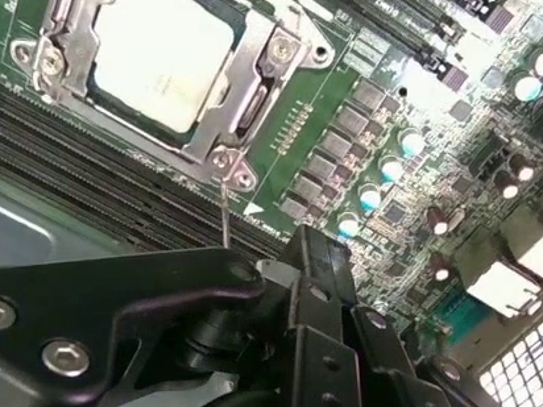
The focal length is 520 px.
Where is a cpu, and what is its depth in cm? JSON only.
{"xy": [158, 50], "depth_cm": 18.1}
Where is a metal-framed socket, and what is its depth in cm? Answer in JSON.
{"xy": [241, 95], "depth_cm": 18.8}
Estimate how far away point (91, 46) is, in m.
0.18
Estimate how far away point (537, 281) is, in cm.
19.6
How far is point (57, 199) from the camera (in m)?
0.23
